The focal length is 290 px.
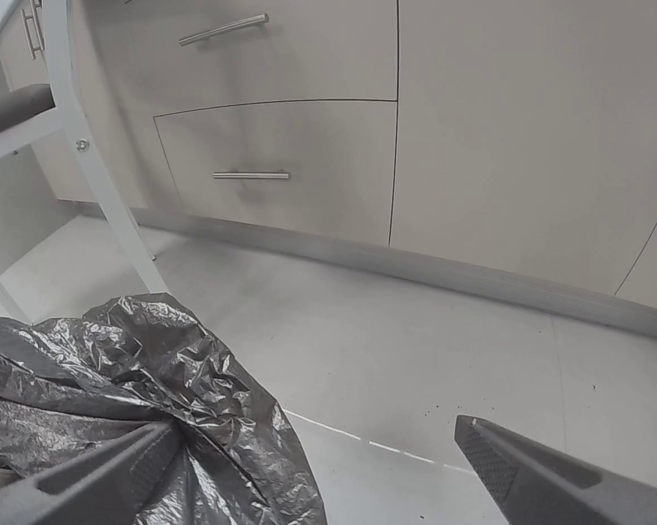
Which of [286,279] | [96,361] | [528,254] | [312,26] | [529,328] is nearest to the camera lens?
[96,361]

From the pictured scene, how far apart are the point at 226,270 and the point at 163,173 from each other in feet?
0.833

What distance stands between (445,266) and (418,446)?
30.7 cm

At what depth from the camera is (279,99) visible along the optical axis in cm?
37.7

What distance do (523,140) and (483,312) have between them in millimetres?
307

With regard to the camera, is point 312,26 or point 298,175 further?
point 298,175

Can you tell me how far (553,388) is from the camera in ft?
1.180

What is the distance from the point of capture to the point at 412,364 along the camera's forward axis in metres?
0.420

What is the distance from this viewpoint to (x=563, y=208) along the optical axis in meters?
0.316

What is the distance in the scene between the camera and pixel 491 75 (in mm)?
266

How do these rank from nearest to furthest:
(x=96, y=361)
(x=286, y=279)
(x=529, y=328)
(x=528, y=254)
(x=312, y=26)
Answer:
(x=96, y=361) → (x=312, y=26) → (x=528, y=254) → (x=529, y=328) → (x=286, y=279)

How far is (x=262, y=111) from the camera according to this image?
0.397m

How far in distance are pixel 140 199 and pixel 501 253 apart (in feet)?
2.561

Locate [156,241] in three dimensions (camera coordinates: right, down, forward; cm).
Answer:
(-48.3, -6.1, 73.8)

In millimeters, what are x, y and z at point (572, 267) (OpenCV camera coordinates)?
(355, 4, 353)

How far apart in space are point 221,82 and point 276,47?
4.31 inches

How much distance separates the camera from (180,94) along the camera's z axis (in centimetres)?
42.1

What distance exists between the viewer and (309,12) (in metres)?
0.289

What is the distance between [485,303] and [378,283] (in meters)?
0.207

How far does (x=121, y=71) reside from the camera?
16.64 inches

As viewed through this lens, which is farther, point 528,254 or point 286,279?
point 286,279

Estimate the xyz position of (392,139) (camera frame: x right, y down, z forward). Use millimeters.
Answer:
(83, -159, 358)

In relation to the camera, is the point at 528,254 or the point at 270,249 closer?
the point at 528,254
